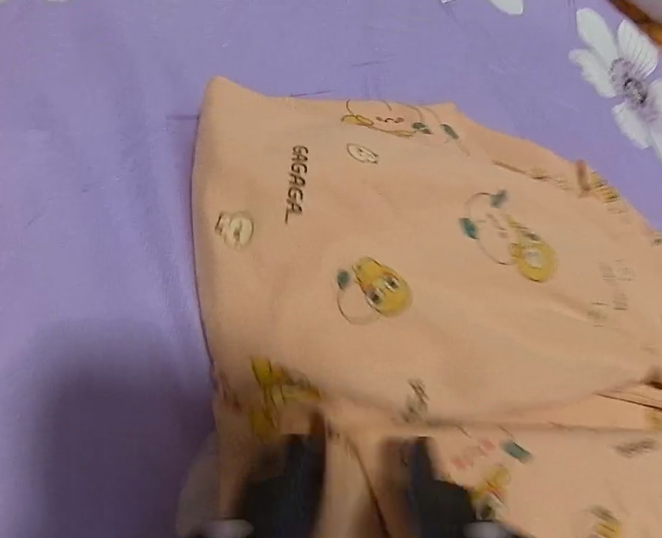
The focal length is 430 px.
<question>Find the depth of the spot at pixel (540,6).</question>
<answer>about 378 millimeters</answer>
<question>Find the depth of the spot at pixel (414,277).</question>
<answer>about 150 millimeters</answer>
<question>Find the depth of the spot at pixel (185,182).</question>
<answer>about 156 millimeters</answer>
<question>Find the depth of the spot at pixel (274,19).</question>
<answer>about 237 millimeters</answer>
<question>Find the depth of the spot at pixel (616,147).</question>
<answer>about 311 millimeters</answer>
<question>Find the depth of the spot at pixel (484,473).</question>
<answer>about 118 millimeters</answer>
